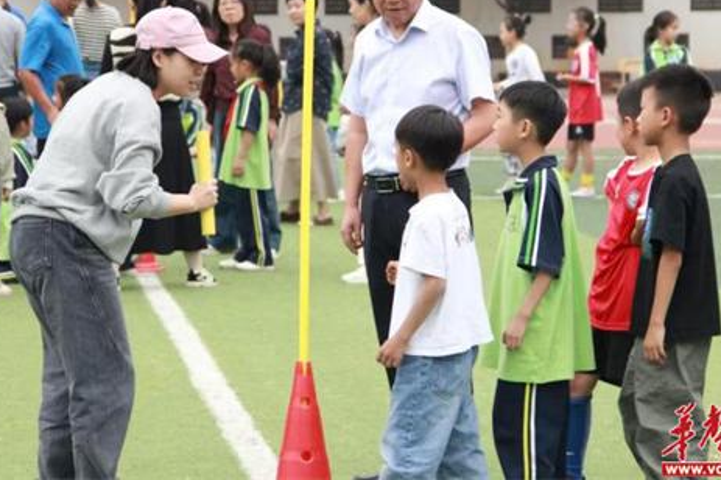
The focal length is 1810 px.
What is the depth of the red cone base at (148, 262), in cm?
1209.4
